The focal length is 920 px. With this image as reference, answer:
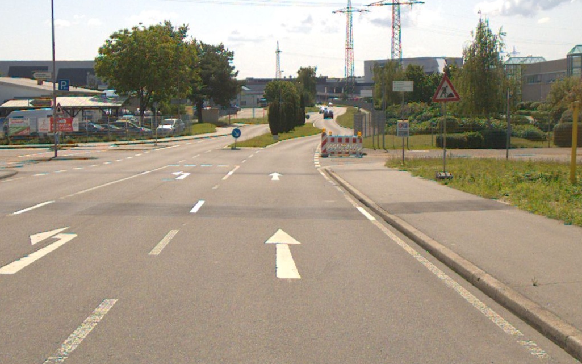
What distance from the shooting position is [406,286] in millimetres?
9552

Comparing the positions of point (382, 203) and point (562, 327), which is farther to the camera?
point (382, 203)

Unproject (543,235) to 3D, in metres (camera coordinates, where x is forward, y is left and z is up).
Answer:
(12.70, -3.45, -0.69)

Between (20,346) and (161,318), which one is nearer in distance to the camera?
(20,346)

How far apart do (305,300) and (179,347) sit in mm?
2123

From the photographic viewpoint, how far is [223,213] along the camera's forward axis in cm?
1750

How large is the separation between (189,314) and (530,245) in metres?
5.52

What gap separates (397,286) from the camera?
30.9 feet

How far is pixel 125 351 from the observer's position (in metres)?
6.47

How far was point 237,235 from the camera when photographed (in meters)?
13.8

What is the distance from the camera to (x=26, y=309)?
802cm

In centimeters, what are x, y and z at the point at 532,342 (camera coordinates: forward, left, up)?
(704, -182, -115)

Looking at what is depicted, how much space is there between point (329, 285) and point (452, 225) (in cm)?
528

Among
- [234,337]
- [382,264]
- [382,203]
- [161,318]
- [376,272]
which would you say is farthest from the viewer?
[382,203]

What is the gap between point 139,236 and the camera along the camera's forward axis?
1352 cm

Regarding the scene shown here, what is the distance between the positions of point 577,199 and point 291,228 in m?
6.04

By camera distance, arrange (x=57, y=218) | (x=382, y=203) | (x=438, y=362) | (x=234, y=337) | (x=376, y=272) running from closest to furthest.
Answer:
(x=438, y=362), (x=234, y=337), (x=376, y=272), (x=57, y=218), (x=382, y=203)

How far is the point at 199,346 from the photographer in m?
6.84

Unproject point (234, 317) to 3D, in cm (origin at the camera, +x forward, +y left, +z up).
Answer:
(781, 48, -109)

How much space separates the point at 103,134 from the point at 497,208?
196ft

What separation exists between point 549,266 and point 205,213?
866 centimetres

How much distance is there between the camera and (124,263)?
1082 cm

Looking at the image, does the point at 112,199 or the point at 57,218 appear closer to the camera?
the point at 57,218
